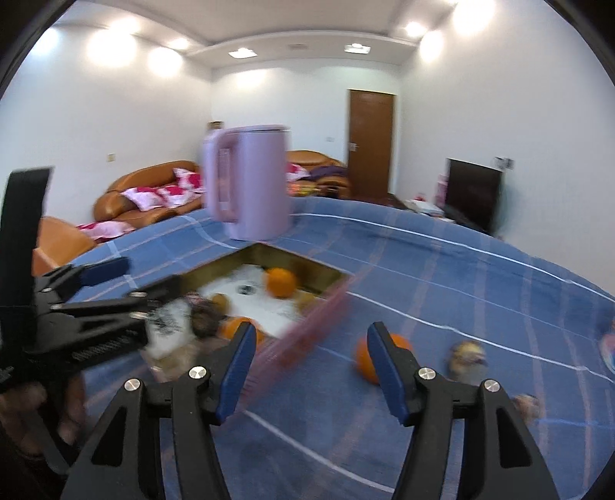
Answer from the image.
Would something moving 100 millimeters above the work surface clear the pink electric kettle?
No
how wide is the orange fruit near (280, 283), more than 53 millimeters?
No
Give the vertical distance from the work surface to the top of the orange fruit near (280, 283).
29 millimeters
